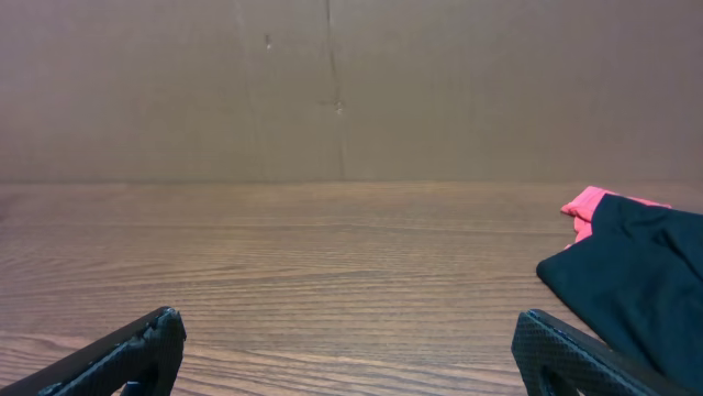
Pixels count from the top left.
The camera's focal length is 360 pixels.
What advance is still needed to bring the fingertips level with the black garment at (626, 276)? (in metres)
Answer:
0.208
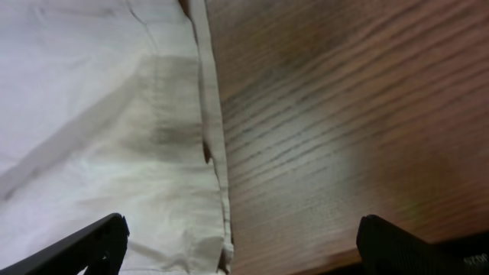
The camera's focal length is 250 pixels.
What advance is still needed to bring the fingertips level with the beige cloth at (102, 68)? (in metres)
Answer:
0.092
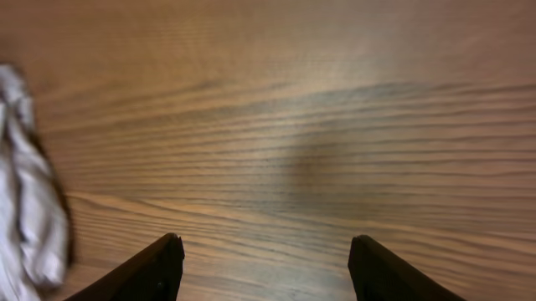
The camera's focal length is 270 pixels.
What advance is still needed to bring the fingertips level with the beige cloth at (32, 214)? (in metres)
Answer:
0.175
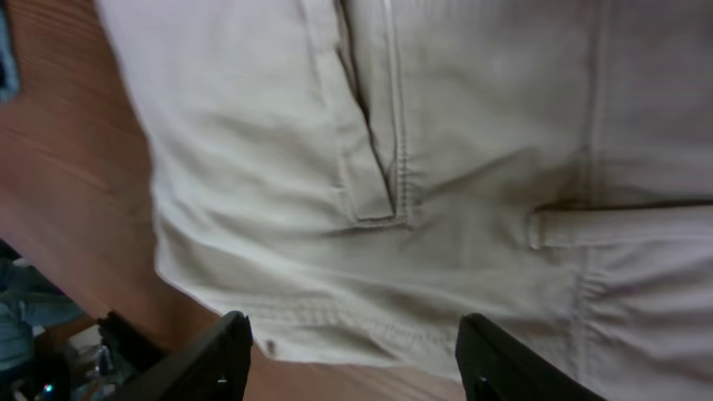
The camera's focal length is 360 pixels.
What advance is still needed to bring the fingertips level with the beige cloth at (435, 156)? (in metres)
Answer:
0.087
